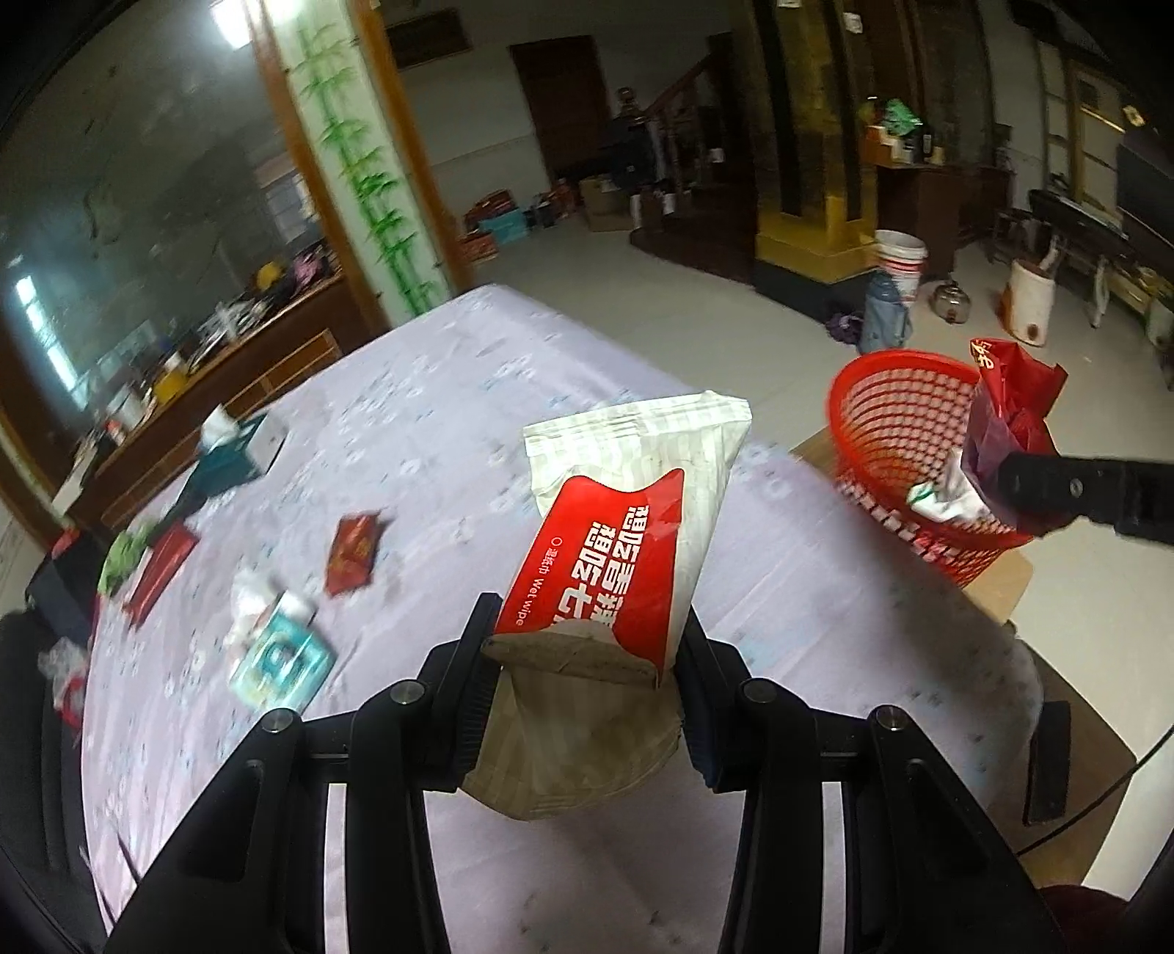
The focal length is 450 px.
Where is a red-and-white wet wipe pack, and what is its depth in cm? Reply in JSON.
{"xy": [629, 481], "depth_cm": 12.7}
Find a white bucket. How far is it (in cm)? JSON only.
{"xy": [902, 253], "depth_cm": 155.6}
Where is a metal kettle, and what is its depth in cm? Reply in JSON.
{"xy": [952, 303], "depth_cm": 156.2}
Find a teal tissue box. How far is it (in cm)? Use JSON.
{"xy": [238, 461], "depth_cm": 46.4}
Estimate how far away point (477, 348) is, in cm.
55.2
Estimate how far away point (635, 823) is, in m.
0.17
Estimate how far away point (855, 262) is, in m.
1.63
